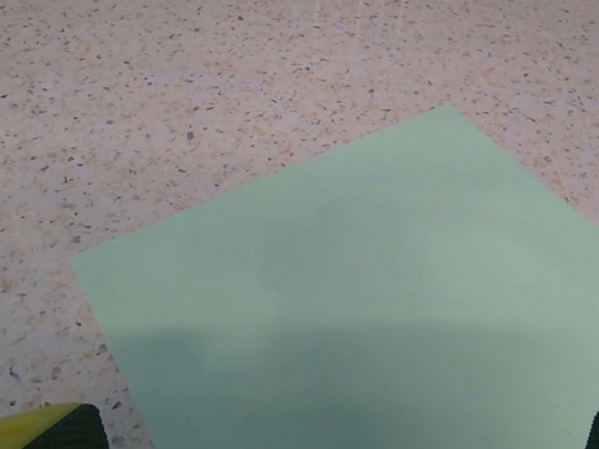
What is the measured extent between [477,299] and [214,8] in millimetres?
236

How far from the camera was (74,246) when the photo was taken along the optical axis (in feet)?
0.65

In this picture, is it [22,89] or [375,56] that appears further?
[375,56]

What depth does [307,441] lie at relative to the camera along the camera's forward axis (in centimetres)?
15.2

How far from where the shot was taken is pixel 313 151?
0.24 meters

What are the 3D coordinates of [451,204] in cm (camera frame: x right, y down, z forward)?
(6.6, -0.8, 21.6)

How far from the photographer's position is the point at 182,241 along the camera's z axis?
0.660ft

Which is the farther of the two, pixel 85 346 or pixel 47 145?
pixel 47 145

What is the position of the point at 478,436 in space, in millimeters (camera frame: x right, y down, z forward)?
(56, 67, 153)

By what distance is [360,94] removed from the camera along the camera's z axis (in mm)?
264

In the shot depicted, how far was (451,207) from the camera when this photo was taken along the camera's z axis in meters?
0.21

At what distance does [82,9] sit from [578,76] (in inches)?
11.44

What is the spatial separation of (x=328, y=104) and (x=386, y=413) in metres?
0.16

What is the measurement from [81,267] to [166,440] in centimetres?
7.5

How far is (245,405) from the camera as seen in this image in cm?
16.0

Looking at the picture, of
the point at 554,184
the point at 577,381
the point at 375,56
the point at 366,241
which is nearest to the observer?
the point at 577,381

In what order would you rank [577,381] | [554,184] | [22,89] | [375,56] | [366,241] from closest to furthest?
[577,381] → [366,241] → [554,184] → [22,89] → [375,56]

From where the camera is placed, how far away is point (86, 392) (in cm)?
16.2

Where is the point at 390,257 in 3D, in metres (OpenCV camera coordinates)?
(0.036, 0.013, 0.198)

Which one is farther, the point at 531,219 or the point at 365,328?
the point at 531,219

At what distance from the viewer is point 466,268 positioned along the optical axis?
0.20m

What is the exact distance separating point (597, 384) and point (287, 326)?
0.11 m

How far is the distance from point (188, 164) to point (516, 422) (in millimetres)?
166
